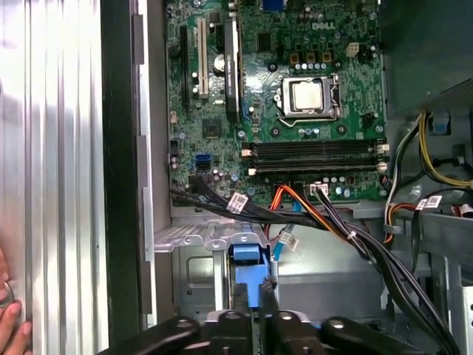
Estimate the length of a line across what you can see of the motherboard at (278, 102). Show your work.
Actual size ≈ 24.4 cm
Edges: (169, 102), (383, 102)
Size in the image = 383 − 169 = 214 px
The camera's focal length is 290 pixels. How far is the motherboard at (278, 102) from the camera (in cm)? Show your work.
Depth = focal length × actual size / size in the image = 290 × 24.4 / 214 = 33.1 cm
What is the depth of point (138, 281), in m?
0.172
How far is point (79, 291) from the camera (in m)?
0.344
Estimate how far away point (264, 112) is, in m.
0.331
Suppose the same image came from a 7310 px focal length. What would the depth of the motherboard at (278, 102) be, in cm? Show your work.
Depth = focal length × actual size / size in the image = 7310 × 24.4 / 214 = 833.5 cm
